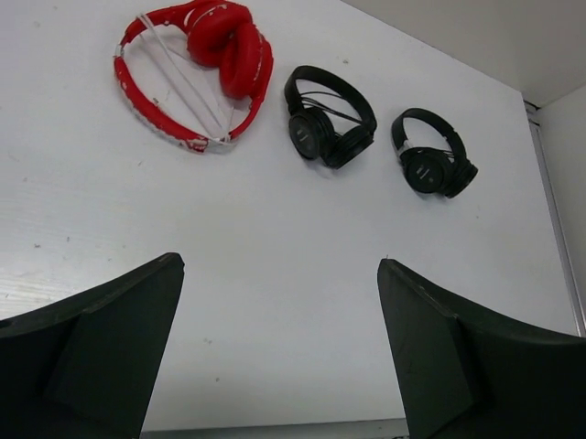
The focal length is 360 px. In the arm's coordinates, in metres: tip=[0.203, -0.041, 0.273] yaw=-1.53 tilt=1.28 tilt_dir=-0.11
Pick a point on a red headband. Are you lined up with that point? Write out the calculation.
Red headband: pixel (212, 25)
Where the gripper would land, going straight down: (173, 319)
Gap right in the picture ≈ -0.007 m (measured in the arm's xy plane; from this camera angle, the point appears right of the landing spot)
Gap up in the picture ≈ 0.331 m
Picture right, in the arm's axes = (cos(yaw), sin(yaw)) = (cos(-1.53), sin(-1.53)) = (0.041, -0.999)
Picture up, in the arm's axes = (-sin(yaw), cos(yaw)) = (0.999, 0.041)
Move = gap right * picture right + gap up * picture up = -0.007 * (0.041, -0.999) + 0.331 * (0.999, 0.041) = (0.330, 0.021) m
Goal = tip + move = (0.203, -0.041) + (0.330, 0.021) = (0.533, -0.020) m
Distance to move = sqrt(0.330^2 + 0.021^2) = 0.331 m
Lined up (within 0.02 m)? 0.331 >= 0.02, so no
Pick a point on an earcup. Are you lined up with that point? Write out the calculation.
Earcup: pixel (357, 139)
Where the gripper would land, going straight down: (173, 319)
Gap right in the picture ≈ 0.200 m
Gap up in the picture ≈ 0.238 m
Picture right, in the arm's axes = (cos(yaw), sin(yaw)) = (cos(-1.53), sin(-1.53)) = (0.041, -0.999)
Picture up, in the arm's axes = (-sin(yaw), cos(yaw)) = (0.999, 0.041)
Move = gap right * picture right + gap up * picture up = 0.200 * (0.041, -0.999) + 0.238 * (0.999, 0.041) = (0.246, -0.190) m
Goal = tip + move = (0.203, -0.041) + (0.246, -0.190) = (0.449, -0.231) m
Distance to move = sqrt(0.246^2 + (-0.190)^2) = 0.311 m
Lined up (within 0.02 m)? 0.311 >= 0.02, so no
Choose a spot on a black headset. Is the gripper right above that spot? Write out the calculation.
Black headset: pixel (316, 139)
Where the gripper would land, going straight down: (173, 319)
Gap right in the picture ≈ 0.138 m
Gap up in the picture ≈ 0.223 m
Picture right, in the arm's axes = (cos(yaw), sin(yaw)) = (cos(-1.53), sin(-1.53)) = (0.041, -0.999)
Picture up, in the arm's axes = (-sin(yaw), cos(yaw)) = (0.999, 0.041)
Move = gap right * picture right + gap up * picture up = 0.138 * (0.041, -0.999) + 0.223 * (0.999, 0.041) = (0.228, -0.129) m
Goal = tip + move = (0.203, -0.041) + (0.228, -0.129) = (0.431, -0.170) m
Distance to move = sqrt(0.228^2 + (-0.129)^2) = 0.262 m
Lined up (within 0.02 m)? 0.262 >= 0.02, so no
